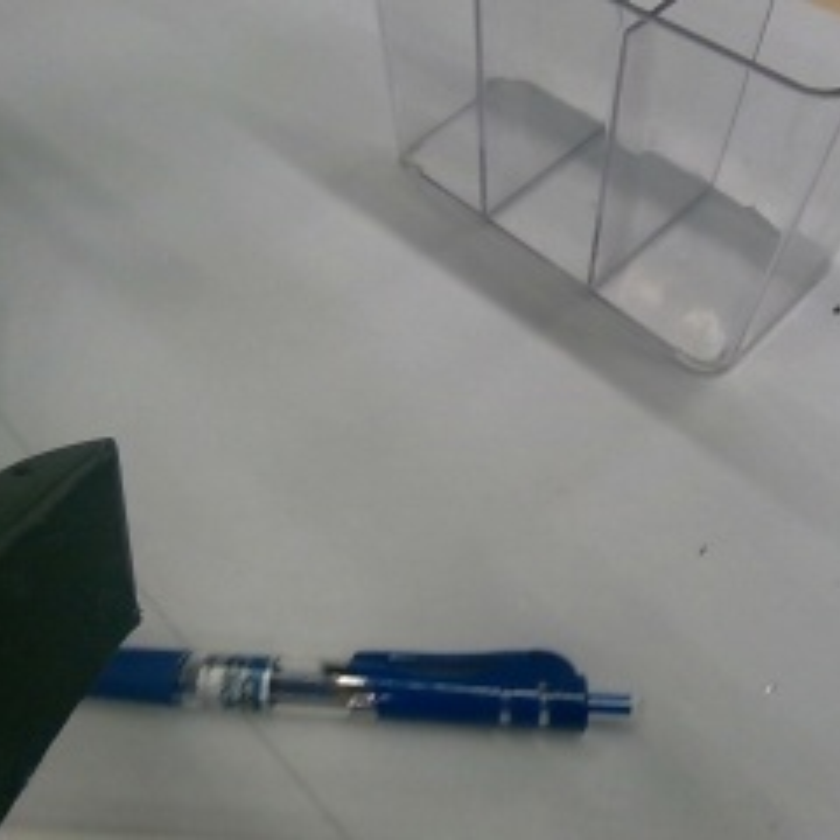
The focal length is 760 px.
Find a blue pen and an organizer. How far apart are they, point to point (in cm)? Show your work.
Blue pen: at (519, 691), depth ≈ 15.4 cm
Organizer: at (663, 134), depth ≈ 16.4 cm
Offset across the image ≈ 12.1 cm
Depth offset = 16.4 - 15.4 = 1.0 cm
Straight-line distance = √(offset across the image² + depth offset²) = √(12.1² + 1.0²) = 12.1 cm
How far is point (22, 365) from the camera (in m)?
0.218
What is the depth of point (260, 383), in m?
0.209
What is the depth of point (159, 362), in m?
0.215
